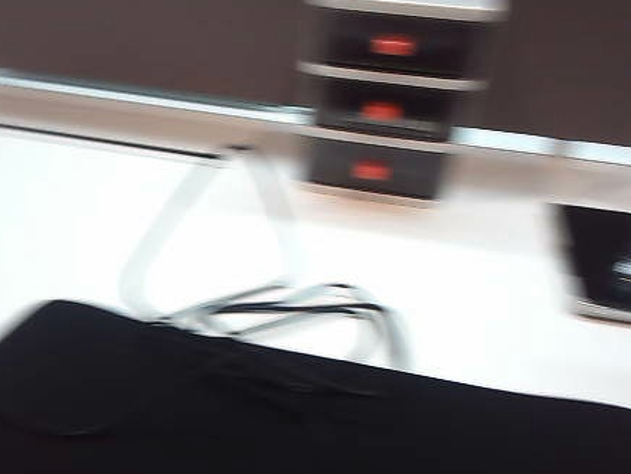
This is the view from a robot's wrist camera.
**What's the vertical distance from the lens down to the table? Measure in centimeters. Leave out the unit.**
22.3

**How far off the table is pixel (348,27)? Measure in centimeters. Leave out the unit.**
13.1

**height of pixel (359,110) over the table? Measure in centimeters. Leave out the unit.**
7.2

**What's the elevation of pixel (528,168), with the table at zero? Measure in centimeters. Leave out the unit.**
0.0

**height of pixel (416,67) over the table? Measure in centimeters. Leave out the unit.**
10.9

